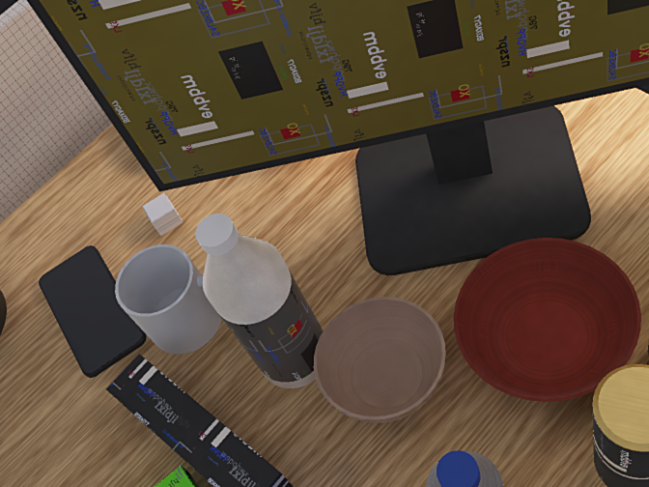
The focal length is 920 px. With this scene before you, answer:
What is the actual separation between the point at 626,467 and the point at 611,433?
46 mm

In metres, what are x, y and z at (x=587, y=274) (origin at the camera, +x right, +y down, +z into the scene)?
(0.237, 0.028, 0.824)

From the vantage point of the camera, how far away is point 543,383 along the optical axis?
2.609 feet

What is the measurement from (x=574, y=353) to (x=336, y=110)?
0.299 metres

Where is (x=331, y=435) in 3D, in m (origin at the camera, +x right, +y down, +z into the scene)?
(0.007, 0.172, 0.829)

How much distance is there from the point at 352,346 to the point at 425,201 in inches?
6.78

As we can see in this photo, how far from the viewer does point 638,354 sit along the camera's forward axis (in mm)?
796

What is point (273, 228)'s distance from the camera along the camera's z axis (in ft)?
3.174

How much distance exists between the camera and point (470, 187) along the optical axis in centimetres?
92.0

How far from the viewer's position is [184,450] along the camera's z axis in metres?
0.814

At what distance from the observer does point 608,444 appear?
65.6cm

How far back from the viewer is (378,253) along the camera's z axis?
2.974 ft

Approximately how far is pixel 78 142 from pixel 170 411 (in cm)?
53.3

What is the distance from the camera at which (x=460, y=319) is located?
0.815m

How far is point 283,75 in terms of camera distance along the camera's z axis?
773 mm

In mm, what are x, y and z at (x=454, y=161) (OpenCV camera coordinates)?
(128, -80, 902)

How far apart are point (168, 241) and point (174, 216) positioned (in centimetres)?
2.7

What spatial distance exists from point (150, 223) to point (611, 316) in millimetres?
498
